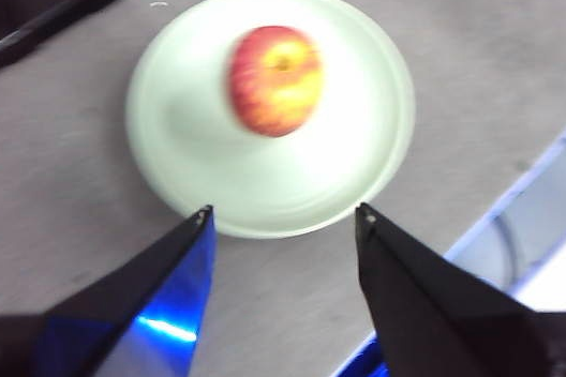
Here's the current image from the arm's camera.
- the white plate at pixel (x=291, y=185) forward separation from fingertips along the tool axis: 7.7 inches
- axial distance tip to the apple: 7.9 inches
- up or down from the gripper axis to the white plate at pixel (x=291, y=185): down
